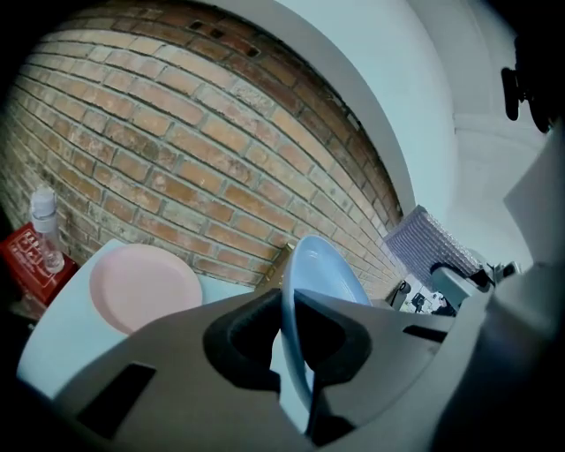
Q1. distance camera the spot at pixel column 394, row 266
Give it in centimetres.
A1. 114.6 centimetres

Q2. distance camera the spot at pixel column 282, row 267
Give it in centimetres.
A2. 41.8 centimetres

Q3. When you look at this picture and think about how far things are from the camera, which would you say is nearer, the spot at pixel column 354, row 222 or the spot at pixel column 261, row 113?
A3. The spot at pixel column 261, row 113

Q4. What distance separates the spot at pixel column 294, row 101 from the camera in centimetres?
A4. 28.2 centimetres

Q5. How far does the spot at pixel column 300, row 125 lie from the point of view of this shot in centimetres?
A5. 31.5 centimetres

Q6. Find the depth of the spot at pixel column 250, row 153. Give it in centimetres.
A6. 30.2 centimetres

Q7. Roughly how far is the spot at pixel column 354, row 222 from the spot at pixel column 250, row 153 in the actual scene in centimetres?
A7. 50.7 centimetres

